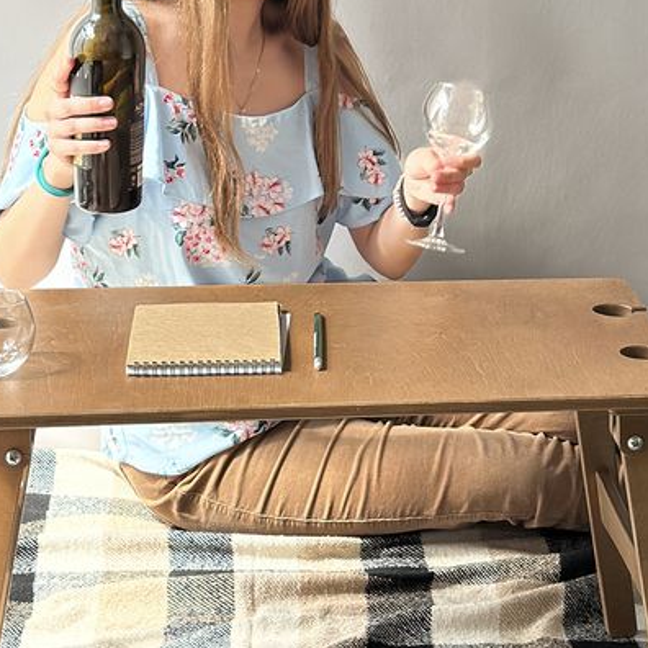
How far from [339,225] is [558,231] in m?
0.39

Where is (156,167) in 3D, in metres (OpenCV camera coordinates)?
(-0.23, -0.22, 2.26)

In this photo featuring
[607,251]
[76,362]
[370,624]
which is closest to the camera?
[76,362]

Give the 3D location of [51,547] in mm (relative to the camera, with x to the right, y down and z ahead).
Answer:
(-399, 327, 2388)

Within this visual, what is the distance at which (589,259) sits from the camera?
276 centimetres

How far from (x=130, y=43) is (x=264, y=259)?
58 cm

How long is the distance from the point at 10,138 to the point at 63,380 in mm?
737

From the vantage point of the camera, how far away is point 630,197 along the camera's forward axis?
107 inches

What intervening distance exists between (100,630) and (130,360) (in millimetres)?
554

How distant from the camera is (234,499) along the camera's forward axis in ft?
7.64

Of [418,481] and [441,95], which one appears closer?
[441,95]

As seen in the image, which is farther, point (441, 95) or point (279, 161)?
point (279, 161)

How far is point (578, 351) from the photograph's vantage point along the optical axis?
1.83 m

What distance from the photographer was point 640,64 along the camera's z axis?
2651mm

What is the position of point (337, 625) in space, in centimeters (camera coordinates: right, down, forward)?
(2, 40, 214)

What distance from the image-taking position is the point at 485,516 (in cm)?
233

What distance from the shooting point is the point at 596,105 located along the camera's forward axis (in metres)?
2.67

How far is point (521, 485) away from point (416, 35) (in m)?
0.77

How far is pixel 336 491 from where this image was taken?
2.30 m

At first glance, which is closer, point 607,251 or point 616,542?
point 616,542

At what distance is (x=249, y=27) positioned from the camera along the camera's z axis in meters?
2.37

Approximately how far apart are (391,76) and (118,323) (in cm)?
90

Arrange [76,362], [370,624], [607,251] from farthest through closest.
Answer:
[607,251], [370,624], [76,362]
